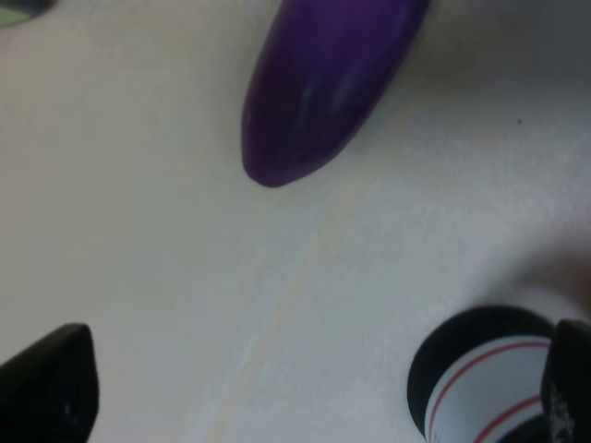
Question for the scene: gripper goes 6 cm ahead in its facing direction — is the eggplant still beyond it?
yep

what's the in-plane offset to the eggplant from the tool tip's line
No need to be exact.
1 cm to the right and 4 cm up, roughly.

